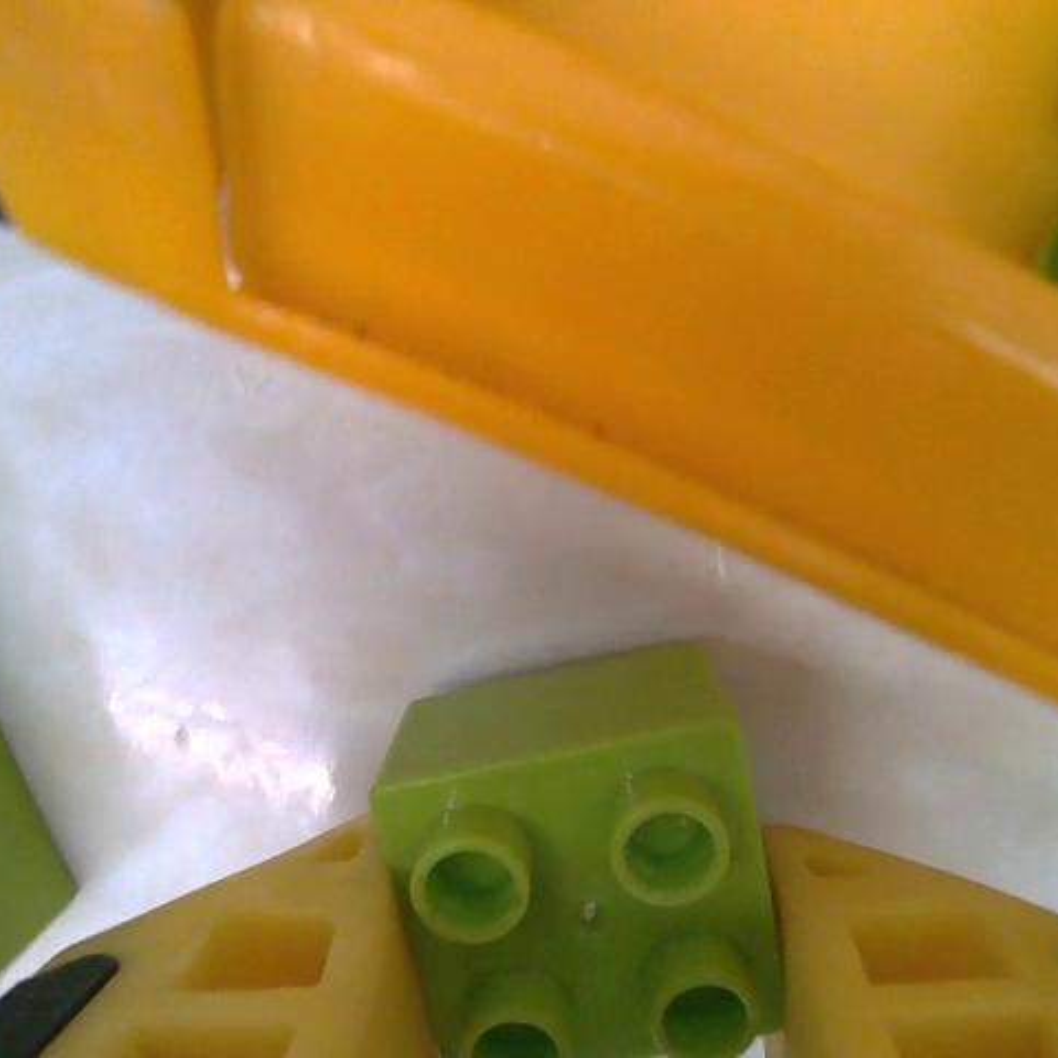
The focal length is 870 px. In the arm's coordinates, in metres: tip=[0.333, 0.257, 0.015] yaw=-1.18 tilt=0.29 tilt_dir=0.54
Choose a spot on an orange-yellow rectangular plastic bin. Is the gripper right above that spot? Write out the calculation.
Orange-yellow rectangular plastic bin: pixel (713, 375)
Where the gripper would land: (585, 865)
Offset right in the picture ≈ 0.008 m
Offset up in the picture ≈ 0.052 m
Picture right, in the arm's axes = (cos(yaw), sin(yaw)) = (cos(-1.18), sin(-1.18)) = (0.381, -0.925)
Picture up, in the arm's axes = (-sin(yaw), cos(yaw)) = (0.925, 0.381)
Move = offset right × picture right + offset up × picture up = 0.008 × (0.381, -0.925) + 0.052 × (0.925, 0.381) = (0.051, 0.012) m
Target = tip + move = (0.333, 0.257) + (0.051, 0.012) = (0.384, 0.269) m
Length of the move = √(0.051² + 0.012²) = 0.052 m
Lined up (within 0.02 m)? 0.052 ≥ 0.02, so no
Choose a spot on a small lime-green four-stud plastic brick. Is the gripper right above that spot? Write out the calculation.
Small lime-green four-stud plastic brick: pixel (574, 838)
Where the gripper would land: (585, 865)
Offset right in the picture ≈ 0.000 m
Offset up in the picture ≈ 0.012 m
Picture right, in the arm's axes = (cos(yaw), sin(yaw)) = (cos(-1.18), sin(-1.18)) = (0.381, -0.925)
Picture up, in the arm's axes = (-sin(yaw), cos(yaw)) = (0.925, 0.381)
Move = offset right × picture right + offset up × picture up = 0.000 × (0.381, -0.925) + 0.012 × (0.925, 0.381) = (0.011, 0.005) m
Target = tip + move = (0.333, 0.257) + (0.011, 0.005) = (0.344, 0.262) m
Length of the move = √(0.011² + 0.005²) = 0.012 m
Lined up (within 0.02 m)? 0.012 < 0.02, so yes
